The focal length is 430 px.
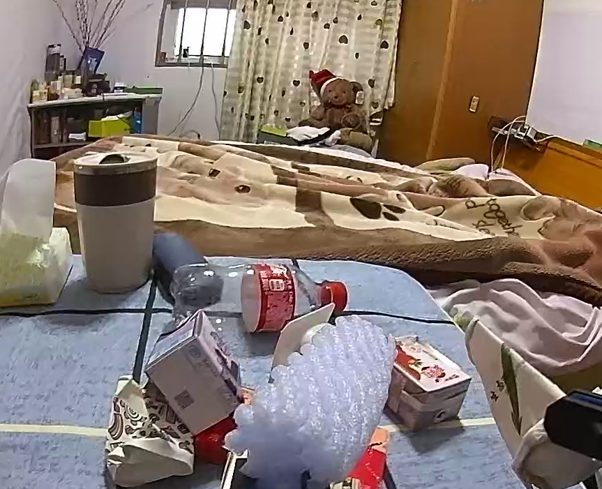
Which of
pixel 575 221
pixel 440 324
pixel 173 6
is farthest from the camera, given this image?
pixel 173 6

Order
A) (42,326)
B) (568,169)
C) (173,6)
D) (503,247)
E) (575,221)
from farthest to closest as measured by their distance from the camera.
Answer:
(173,6) → (568,169) → (575,221) → (503,247) → (42,326)

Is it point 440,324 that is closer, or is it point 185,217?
point 440,324

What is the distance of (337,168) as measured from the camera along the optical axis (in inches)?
61.61

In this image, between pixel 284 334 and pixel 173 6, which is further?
pixel 173 6

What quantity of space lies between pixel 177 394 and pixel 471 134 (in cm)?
221.5

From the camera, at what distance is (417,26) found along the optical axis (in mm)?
2294

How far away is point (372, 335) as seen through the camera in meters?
0.17

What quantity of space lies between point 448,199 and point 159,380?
1084mm

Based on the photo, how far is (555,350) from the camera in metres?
0.68

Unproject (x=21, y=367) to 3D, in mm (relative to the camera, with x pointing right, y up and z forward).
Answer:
(-221, -84, 277)

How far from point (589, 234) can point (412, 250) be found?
626mm

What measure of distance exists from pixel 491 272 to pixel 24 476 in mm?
755

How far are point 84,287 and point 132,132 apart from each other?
2.09 metres

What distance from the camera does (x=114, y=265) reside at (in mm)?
400

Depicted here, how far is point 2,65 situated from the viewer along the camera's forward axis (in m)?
1.66

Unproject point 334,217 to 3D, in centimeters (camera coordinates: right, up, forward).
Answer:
(7.6, 6.3, 98.1)

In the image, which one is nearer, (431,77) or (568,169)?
(568,169)

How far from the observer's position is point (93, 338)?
32.7 centimetres

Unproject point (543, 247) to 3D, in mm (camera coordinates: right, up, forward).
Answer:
(561, 26, 891)

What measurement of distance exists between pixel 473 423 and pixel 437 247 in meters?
0.44

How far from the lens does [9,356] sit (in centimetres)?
28.5

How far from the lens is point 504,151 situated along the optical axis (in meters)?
1.98
